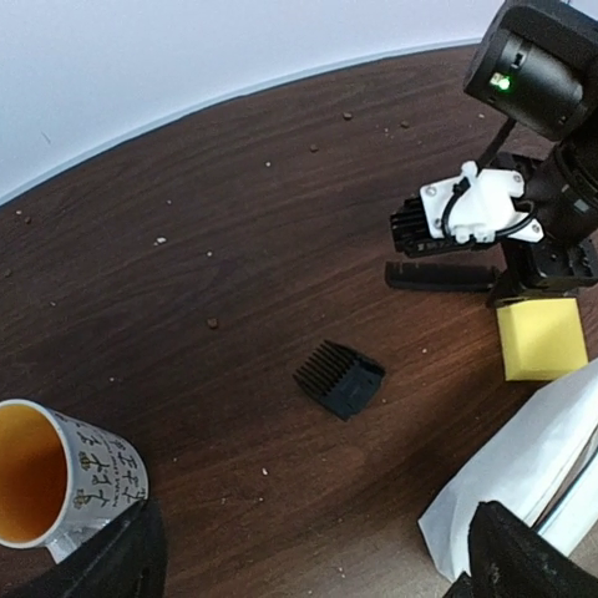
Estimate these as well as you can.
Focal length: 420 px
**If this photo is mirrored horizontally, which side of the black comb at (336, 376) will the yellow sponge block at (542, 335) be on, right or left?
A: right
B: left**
B

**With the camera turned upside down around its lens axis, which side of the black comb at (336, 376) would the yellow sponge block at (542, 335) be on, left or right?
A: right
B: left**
B

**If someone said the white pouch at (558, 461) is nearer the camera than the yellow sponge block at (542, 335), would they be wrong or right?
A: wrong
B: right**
B

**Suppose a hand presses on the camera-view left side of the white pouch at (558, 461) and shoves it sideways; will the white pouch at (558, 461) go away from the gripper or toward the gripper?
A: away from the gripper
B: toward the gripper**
A

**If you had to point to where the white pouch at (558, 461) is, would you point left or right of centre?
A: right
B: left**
A

